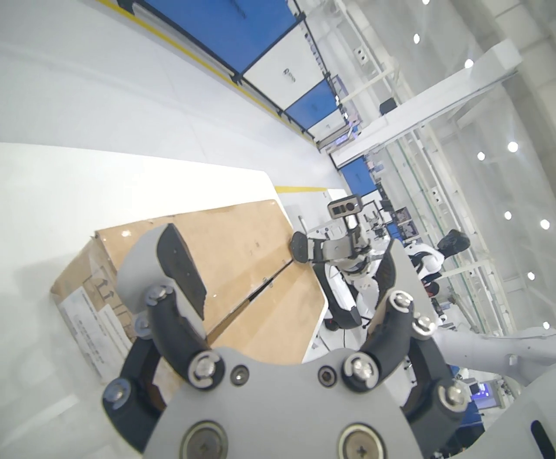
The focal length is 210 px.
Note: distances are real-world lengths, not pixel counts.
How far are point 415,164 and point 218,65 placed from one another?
548.5 cm

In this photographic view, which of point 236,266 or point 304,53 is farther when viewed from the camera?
point 304,53

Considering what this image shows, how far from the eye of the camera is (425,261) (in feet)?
5.44

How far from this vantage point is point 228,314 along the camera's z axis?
8.19 inches

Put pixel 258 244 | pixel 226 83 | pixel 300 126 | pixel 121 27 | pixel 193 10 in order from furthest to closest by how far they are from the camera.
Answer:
pixel 300 126
pixel 226 83
pixel 193 10
pixel 121 27
pixel 258 244

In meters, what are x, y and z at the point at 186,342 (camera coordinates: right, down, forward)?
(-0.031, 0.036, 0.065)

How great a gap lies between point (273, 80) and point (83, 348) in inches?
143.21

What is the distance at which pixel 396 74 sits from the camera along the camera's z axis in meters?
4.86

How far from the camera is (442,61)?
14.002 feet

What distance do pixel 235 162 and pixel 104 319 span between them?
195.3 centimetres

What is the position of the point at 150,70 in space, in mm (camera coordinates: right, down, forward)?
(-1016, -1207, 1483)

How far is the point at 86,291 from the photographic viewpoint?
0.561 feet

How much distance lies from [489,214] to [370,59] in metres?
4.94

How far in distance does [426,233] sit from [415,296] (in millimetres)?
6842

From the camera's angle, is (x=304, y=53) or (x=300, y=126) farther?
(x=300, y=126)

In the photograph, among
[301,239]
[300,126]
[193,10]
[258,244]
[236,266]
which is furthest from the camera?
[300,126]

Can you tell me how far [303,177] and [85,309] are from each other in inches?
140.95

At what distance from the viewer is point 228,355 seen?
2.39 inches

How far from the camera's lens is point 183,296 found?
8.3 cm

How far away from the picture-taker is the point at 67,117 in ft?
2.89

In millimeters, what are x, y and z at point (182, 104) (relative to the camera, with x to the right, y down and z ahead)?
(-829, -1015, 1641)

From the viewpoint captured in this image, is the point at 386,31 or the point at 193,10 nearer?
the point at 193,10

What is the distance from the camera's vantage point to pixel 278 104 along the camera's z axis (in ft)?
11.63
